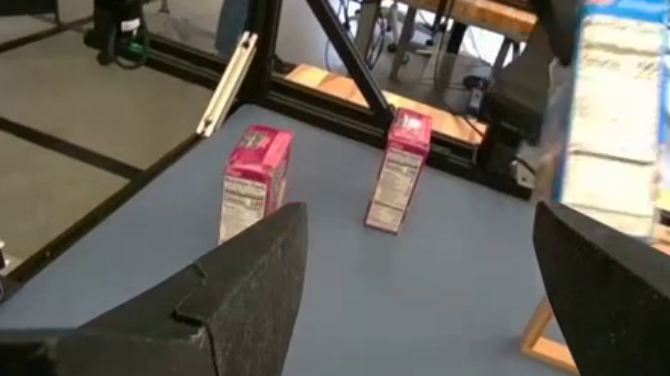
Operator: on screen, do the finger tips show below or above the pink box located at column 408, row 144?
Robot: In the photo, the finger tips are below the pink box located at column 408, row 144.
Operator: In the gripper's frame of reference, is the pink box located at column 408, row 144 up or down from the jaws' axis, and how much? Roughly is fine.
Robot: Go 5 inches down.
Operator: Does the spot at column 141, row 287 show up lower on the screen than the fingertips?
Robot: Yes.
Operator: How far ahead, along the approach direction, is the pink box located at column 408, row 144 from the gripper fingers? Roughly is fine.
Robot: Close to 15 inches.
